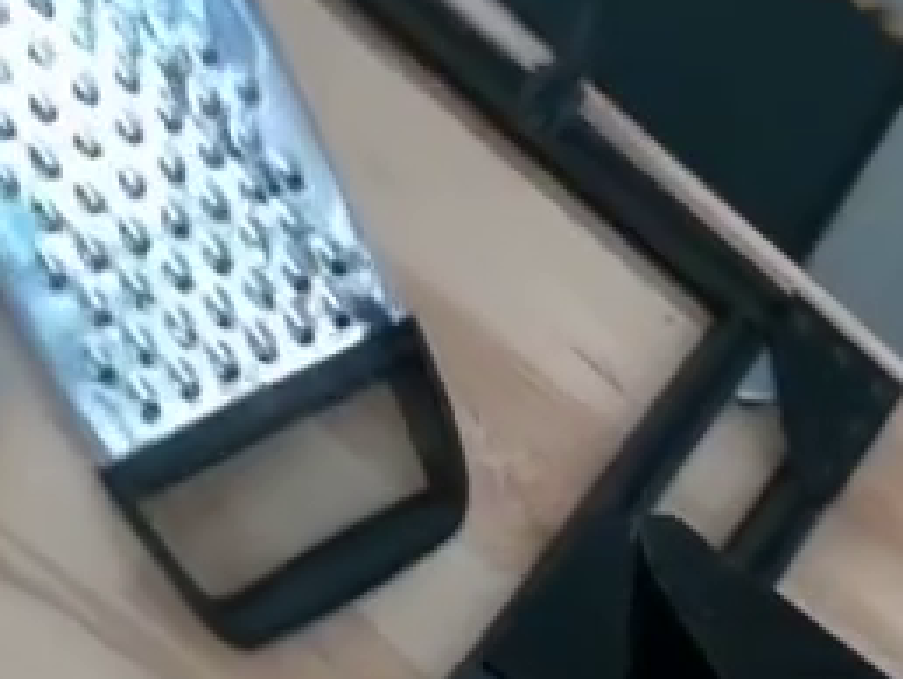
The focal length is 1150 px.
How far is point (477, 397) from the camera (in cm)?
43.6
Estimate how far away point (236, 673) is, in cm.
38.9
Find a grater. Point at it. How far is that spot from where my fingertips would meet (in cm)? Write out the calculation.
Where the fingertips would meet: at (636, 569), depth ≈ 10.9 cm
Grater: at (47, 15), depth ≈ 35.3 cm
Ahead = object depth − fingertip depth = 35.3 − 10.9 = 24.4 cm
Right of the fingertips ≈ -15.9 cm
Down from the fingertips ≈ -13.0 cm
Straight-line distance = √(ahead² + right² + down²) = √(24.4² + (-15.9)² + (-13.0)²) = 31.9 cm
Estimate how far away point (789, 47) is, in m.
1.570
